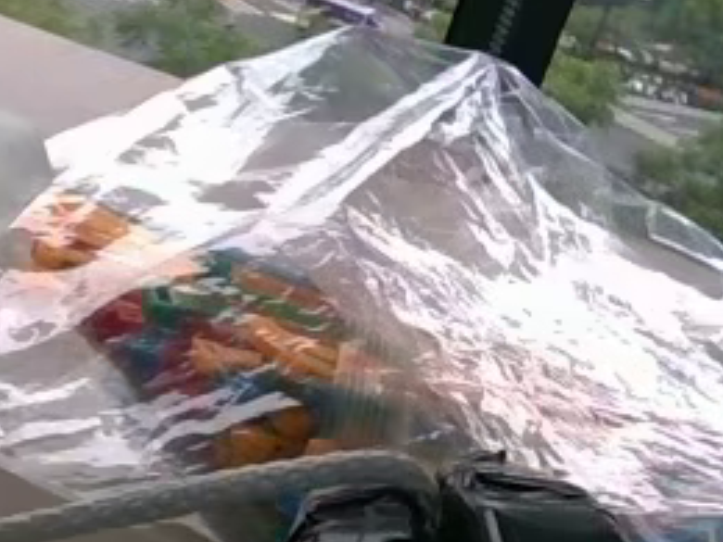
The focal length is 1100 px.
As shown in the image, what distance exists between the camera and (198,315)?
238 millimetres

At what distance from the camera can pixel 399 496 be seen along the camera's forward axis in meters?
0.08

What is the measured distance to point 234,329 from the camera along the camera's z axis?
0.769ft

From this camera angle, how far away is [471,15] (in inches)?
26.49
